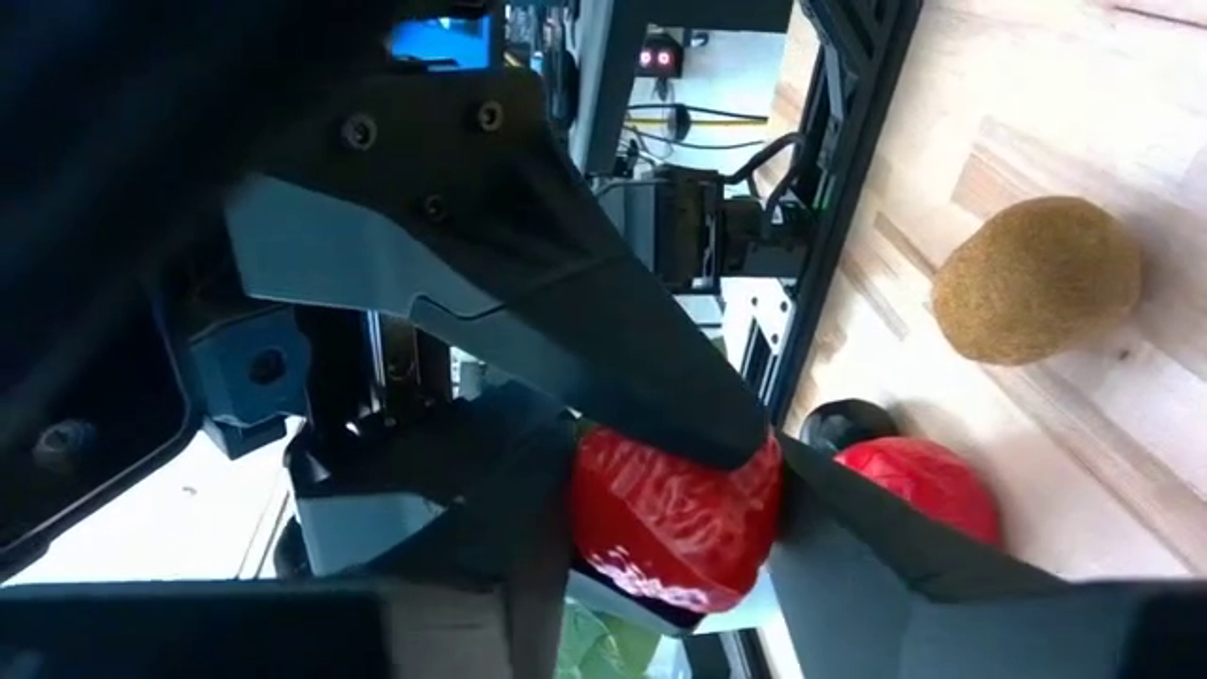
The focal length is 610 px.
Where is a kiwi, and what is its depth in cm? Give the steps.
Pixel: (1038, 283)
Edge pixels: (1003, 212), (1069, 346)
Apparent span = √((1069 − 1003)² + (346 − 212)²) = 149 px
Physical span ≈ 5.4 cm
Depth = focal length × physical span ÷ apparent span = 610 × 5.4 ÷ 149 = 22.1 cm
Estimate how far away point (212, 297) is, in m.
0.114
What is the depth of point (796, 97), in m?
0.478
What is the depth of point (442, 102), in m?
0.098
